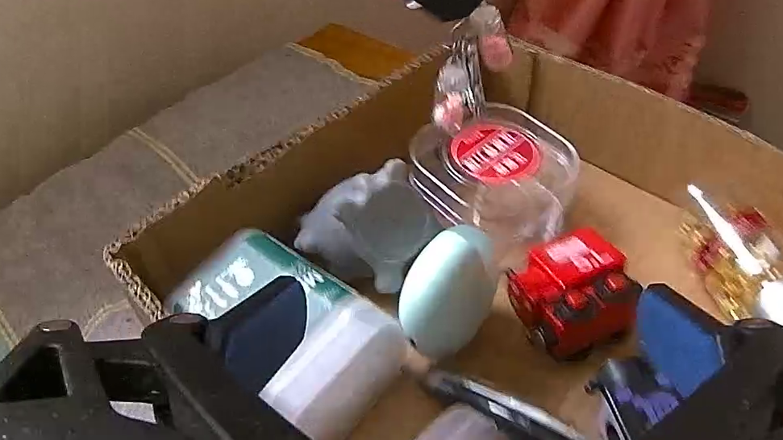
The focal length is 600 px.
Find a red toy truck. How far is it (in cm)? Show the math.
Pixel: (572, 295)
Endpoints: (521, 321), (623, 268)
Apparent span = √((623 - 521)² + (321 - 268)²) = 115 px
Real span ≈ 5.0 cm
Distance = focal length · real span / apparent span = 600 · 5.0 / 115 = 26.1 cm
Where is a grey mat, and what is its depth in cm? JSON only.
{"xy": [92, 194], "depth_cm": 32.4}
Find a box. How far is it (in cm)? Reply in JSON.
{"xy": [656, 122], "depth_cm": 31.5}
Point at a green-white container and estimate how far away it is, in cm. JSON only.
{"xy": [349, 363], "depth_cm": 19.8}
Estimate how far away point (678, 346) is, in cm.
11.5
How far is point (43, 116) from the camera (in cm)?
36.3
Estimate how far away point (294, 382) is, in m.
0.191
